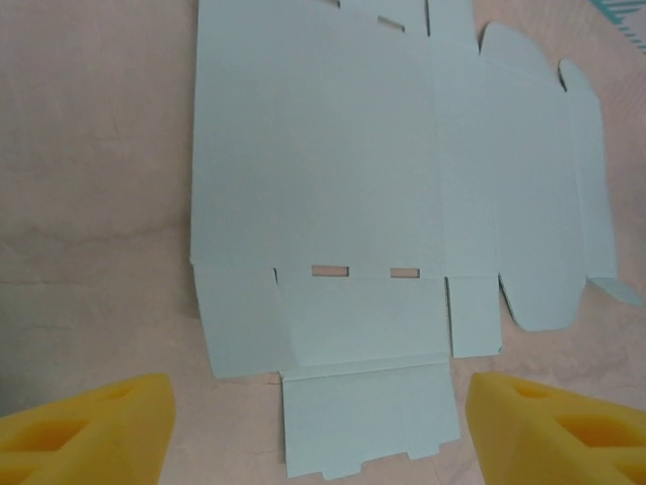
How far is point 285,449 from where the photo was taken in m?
0.166

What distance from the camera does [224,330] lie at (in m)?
0.161

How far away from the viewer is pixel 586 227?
0.998 ft

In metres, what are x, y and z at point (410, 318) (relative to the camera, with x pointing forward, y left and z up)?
(0.208, -0.045, -0.039)

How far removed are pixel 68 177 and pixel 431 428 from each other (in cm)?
20.0

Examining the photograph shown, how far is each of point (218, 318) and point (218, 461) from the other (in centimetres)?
5.5

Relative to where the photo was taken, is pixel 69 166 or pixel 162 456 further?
pixel 69 166

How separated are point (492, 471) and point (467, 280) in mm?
160

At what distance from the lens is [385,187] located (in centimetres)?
21.4

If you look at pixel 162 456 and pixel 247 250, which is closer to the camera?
pixel 162 456

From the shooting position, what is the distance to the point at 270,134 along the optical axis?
0.606ft

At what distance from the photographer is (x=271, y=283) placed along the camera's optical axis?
174mm

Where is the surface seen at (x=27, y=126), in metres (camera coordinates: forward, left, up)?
(0.138, 0.105, 0.041)

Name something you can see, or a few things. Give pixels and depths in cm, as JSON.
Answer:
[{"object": "blank", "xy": [373, 171], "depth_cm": 21.1}]

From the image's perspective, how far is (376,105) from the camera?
220mm

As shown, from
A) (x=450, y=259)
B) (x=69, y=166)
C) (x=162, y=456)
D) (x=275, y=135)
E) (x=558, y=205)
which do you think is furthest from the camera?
(x=558, y=205)

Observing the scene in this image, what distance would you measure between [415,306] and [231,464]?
115 millimetres

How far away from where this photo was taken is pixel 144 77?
0.161m
